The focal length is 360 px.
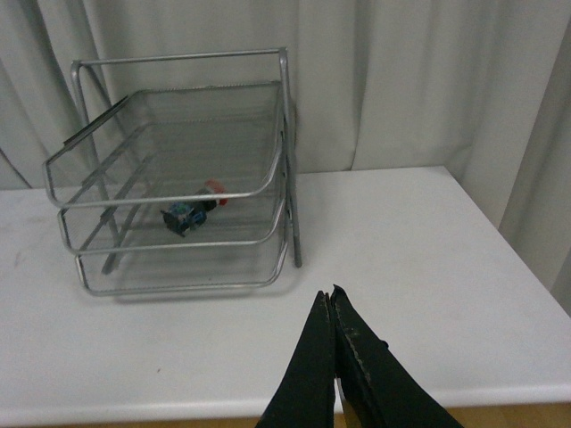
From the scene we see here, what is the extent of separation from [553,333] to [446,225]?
0.695ft

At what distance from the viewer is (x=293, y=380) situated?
2.62 inches

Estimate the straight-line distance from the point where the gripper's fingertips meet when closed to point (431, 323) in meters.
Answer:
0.36

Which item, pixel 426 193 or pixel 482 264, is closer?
pixel 482 264

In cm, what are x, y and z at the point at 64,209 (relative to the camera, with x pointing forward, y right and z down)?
(41.0, -25.8, -1.0)

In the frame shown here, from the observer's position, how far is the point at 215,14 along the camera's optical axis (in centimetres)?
53.4

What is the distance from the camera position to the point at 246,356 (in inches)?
15.30

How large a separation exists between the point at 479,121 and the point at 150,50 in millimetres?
571

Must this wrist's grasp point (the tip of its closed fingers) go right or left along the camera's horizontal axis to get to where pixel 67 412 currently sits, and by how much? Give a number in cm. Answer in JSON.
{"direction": "left", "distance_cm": 22.7}

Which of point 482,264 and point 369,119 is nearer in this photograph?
point 482,264

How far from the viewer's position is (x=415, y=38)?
21.85 inches

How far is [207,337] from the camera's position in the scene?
41.2 cm

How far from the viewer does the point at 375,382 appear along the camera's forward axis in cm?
6.5

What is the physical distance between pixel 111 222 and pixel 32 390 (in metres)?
0.23

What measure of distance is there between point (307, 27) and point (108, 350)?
1.720ft

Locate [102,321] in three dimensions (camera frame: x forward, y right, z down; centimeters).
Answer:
(44.4, -23.1, 13.0)

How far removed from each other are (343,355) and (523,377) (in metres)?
0.38

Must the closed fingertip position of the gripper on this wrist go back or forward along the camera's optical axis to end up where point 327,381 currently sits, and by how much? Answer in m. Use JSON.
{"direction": "back", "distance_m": 0.034}

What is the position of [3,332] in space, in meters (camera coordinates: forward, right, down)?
(0.439, -0.353, 0.142)

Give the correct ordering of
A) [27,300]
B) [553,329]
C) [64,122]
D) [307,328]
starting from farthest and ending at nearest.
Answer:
[64,122] → [27,300] → [553,329] → [307,328]

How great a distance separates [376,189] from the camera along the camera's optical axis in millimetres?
658

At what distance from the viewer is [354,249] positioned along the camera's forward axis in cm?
52.4

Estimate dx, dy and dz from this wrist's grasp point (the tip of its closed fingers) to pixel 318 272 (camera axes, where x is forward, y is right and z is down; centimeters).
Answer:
(38.8, 3.7, 5.2)

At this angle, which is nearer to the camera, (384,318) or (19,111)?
(384,318)

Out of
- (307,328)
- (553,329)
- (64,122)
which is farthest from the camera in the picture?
(64,122)

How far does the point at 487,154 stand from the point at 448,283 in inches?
11.56

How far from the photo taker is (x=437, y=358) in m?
0.37
